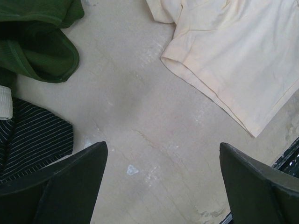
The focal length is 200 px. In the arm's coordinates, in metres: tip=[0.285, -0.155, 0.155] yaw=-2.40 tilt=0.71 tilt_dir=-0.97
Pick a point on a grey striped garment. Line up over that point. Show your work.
Grey striped garment: at (13, 140)
Spot straight below the gripper: (154, 116)
Offset right in the image ≈ -0.178 m
Offset up in the image ≈ -0.027 m
Image right, in the arm's axes = (cos(yaw), sin(yaw)) = (cos(-2.40), sin(-2.40)) = (-0.737, -0.675)
Image up, in the arm's axes = (-sin(yaw), cos(yaw)) = (0.675, -0.737)
Move = offset right × image right + offset up × image up = -0.178 × (-0.737, -0.675) + (-0.027) × (0.675, -0.737) = (0.113, 0.140) m
Goal = tip + move = (0.285, -0.155) + (0.113, 0.140) = (0.398, -0.015) m
Length of the move = √(0.113² + 0.140²) = 0.180 m
Lined up before moving (within 0.02 m)? 0.180 ≥ 0.02, so no
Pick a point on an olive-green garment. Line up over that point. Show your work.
Olive-green garment: at (23, 37)
Spot straight below the gripper: (154, 116)
Offset right in the image ≈ -0.146 m
Offset up in the image ≈ 0.095 m
Image right, in the arm's axes = (cos(yaw), sin(yaw)) = (cos(-2.40), sin(-2.40)) = (-0.737, -0.675)
Image up, in the arm's axes = (-sin(yaw), cos(yaw)) = (0.675, -0.737)
Move = offset right × image right + offset up × image up = -0.146 × (-0.737, -0.675) + 0.095 × (0.675, -0.737) = (0.172, 0.029) m
Goal = tip + move = (0.285, -0.155) + (0.172, 0.029) = (0.457, -0.126) m
Length of the move = √(0.172² + 0.029²) = 0.174 m
Lined up before moving (within 0.02 m)? 0.174 ≥ 0.02, so no
